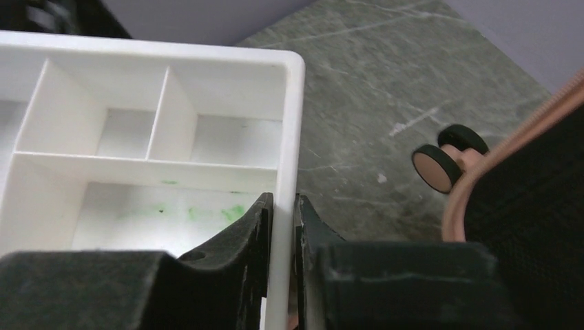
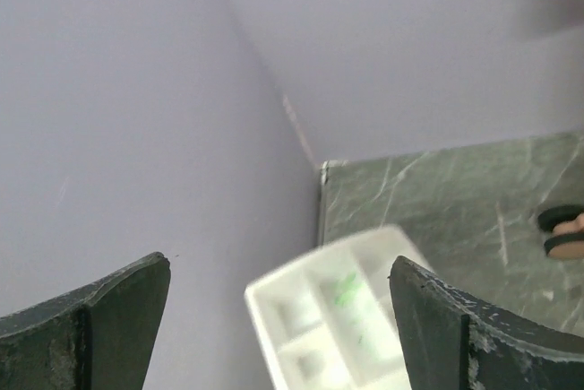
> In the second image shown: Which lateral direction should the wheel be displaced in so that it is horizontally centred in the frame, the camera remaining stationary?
left
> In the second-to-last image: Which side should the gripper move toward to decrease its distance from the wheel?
right
